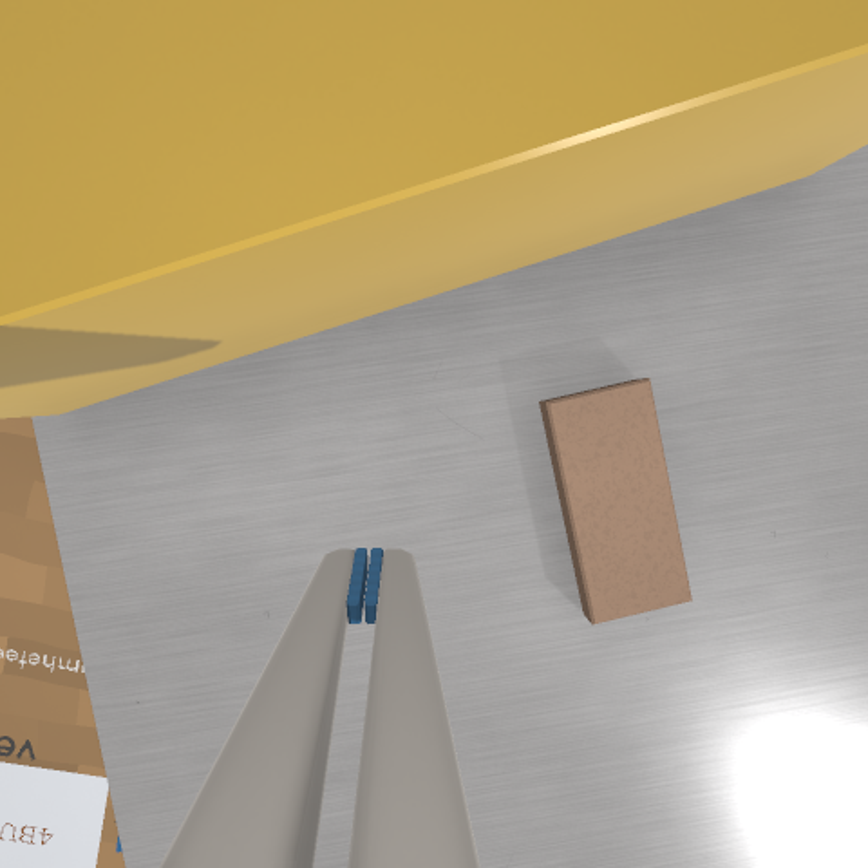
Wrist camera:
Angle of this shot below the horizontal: 85 degrees
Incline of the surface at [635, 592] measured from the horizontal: 0 degrees
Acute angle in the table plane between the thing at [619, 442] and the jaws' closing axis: 77 degrees
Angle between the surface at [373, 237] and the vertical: 0 degrees
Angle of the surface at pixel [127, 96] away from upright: 90 degrees
